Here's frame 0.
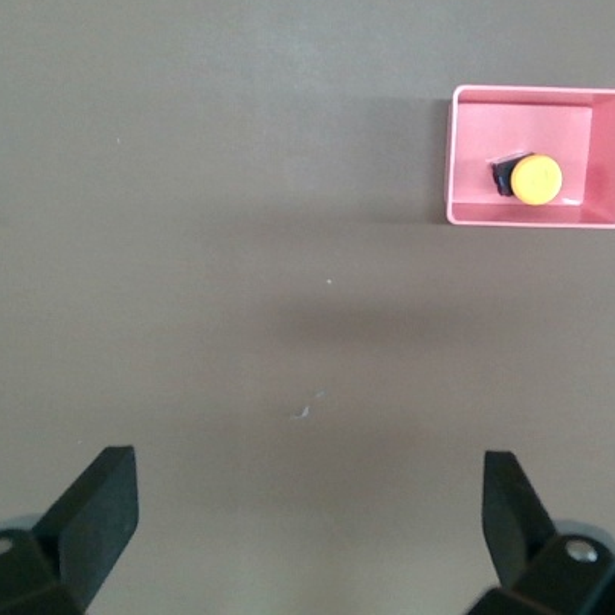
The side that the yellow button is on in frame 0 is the right.
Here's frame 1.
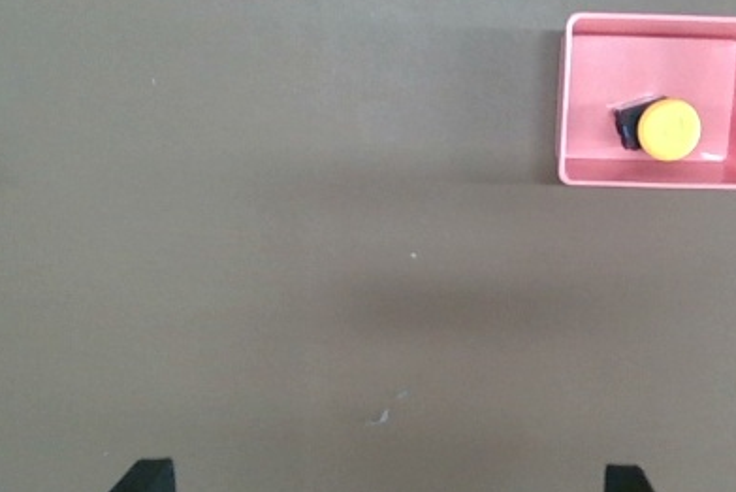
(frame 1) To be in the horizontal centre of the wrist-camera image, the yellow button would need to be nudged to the left.
